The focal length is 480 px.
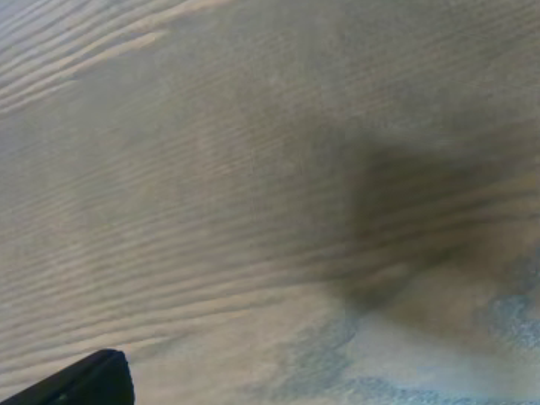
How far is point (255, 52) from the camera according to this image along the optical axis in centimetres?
27.8

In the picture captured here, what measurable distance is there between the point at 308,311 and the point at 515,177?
0.116 meters

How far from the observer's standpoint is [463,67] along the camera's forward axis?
0.220m

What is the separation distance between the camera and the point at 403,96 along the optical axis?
232 millimetres

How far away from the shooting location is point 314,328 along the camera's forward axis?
23.3 centimetres

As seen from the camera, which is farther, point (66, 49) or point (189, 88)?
point (66, 49)

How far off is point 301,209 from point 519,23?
0.138 m

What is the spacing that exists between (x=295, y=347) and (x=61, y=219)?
6.87 inches

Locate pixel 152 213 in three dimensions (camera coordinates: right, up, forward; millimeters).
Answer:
(-65, -6, 290)

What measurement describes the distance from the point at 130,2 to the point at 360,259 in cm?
22.9

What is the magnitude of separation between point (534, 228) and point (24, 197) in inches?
12.13

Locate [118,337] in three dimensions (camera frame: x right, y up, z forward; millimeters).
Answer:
(-83, -76, 286)

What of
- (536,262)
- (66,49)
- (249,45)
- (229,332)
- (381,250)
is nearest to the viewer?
(536,262)

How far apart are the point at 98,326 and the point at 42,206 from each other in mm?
91

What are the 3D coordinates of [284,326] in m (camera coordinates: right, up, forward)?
(0.008, -0.061, 0.240)

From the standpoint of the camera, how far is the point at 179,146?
290 millimetres

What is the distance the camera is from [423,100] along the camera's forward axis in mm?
227

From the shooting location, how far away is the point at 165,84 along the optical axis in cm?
30.3

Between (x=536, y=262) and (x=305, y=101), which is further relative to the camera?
(x=305, y=101)

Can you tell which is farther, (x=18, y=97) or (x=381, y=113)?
(x=18, y=97)

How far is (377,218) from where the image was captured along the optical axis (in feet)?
0.746

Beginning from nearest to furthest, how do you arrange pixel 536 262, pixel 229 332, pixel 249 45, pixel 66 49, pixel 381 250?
pixel 536 262 < pixel 381 250 < pixel 229 332 < pixel 249 45 < pixel 66 49

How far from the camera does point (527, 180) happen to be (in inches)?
7.81
